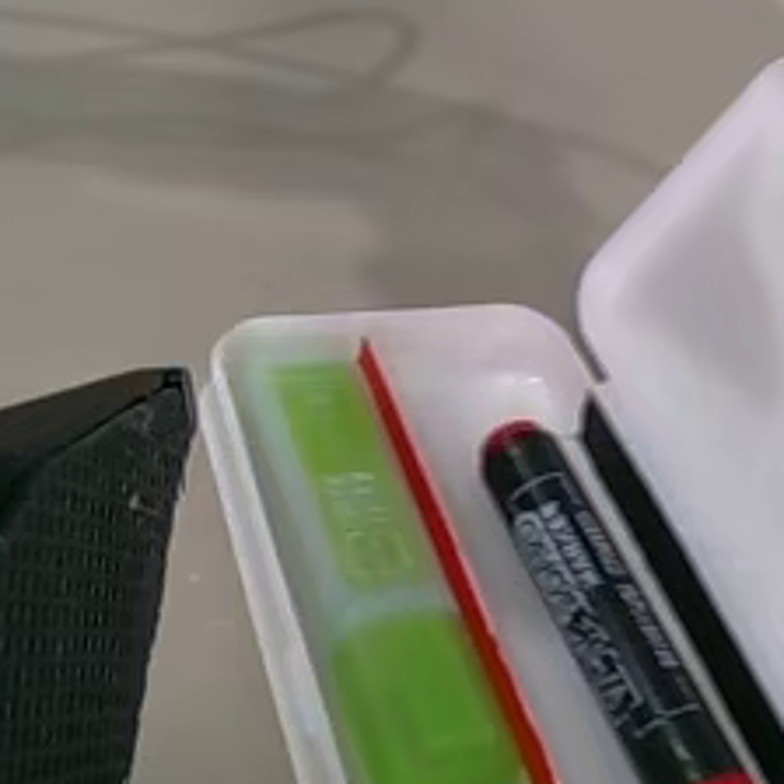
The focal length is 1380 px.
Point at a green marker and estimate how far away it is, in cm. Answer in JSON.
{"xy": [418, 719], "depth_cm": 24.5}
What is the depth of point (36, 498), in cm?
7.4
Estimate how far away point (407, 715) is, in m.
0.245
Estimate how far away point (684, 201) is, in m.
0.311
